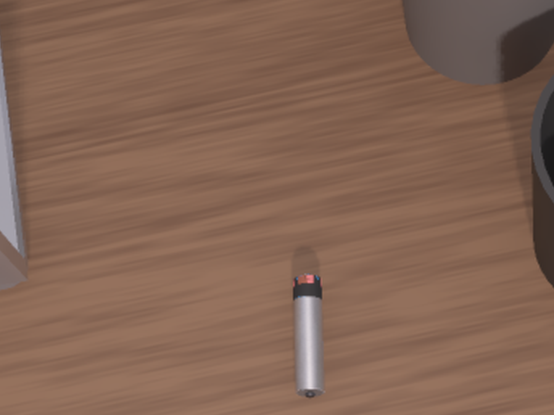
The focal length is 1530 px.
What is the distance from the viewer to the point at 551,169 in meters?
0.55

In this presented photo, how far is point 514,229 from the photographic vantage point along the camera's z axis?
0.58 meters

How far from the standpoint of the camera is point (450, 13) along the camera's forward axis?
1.806 feet

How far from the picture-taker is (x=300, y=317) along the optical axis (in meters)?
0.56
